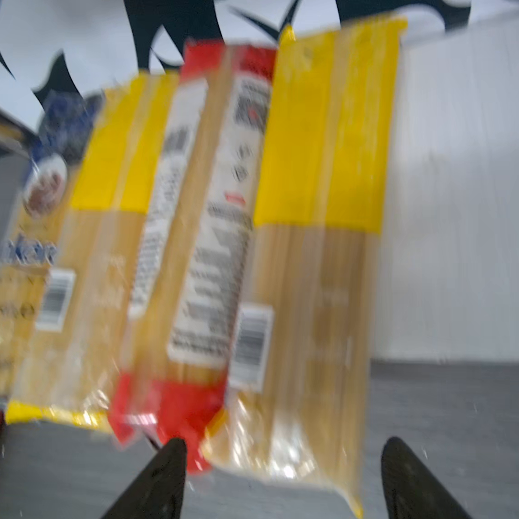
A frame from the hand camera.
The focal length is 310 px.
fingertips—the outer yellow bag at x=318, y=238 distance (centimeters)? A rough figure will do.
roughly 10 centimeters
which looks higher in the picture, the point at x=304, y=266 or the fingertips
the point at x=304, y=266
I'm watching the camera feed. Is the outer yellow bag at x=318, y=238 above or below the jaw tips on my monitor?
above
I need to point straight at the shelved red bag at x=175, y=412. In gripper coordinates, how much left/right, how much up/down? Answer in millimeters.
55 millimeters to the left and 40 millimeters down
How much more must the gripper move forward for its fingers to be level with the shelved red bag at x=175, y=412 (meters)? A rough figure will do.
roughly 0.05 meters
